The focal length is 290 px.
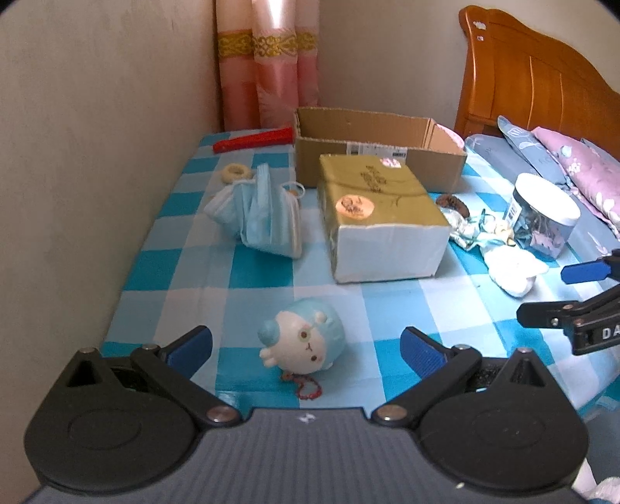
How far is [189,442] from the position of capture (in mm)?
48

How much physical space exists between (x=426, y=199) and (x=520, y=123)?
4.198 feet

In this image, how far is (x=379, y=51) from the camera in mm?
934

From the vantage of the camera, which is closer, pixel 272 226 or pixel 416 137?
pixel 272 226

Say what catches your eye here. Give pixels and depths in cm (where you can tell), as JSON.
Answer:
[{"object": "gold tissue pack", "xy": [378, 211], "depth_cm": 21.6}, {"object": "red strip", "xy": [254, 142], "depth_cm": 45.7}, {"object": "open cardboard box", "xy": [372, 149], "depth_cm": 31.7}, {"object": "blue-and-white squishy sheep toy", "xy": [304, 341], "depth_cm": 15.7}, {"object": "beige ring", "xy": [235, 171]}]

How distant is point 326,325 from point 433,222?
0.12 m

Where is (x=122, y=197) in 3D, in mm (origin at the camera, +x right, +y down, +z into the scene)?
(-182, -63, 237)

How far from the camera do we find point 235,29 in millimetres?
473

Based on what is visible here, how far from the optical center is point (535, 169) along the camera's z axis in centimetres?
78.5

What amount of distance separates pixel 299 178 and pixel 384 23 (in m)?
1.05

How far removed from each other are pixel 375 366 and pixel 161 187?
12.69 inches

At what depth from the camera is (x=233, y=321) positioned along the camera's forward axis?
0.21 m

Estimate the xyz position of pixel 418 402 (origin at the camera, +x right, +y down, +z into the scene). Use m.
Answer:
(0.028, 0.036, 0.063)

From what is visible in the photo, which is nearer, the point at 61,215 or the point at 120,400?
the point at 120,400

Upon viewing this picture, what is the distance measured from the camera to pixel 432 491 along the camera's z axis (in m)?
0.04

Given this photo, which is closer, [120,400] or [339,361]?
[120,400]

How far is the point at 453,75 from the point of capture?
97.8cm

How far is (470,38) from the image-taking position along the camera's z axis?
0.78 meters
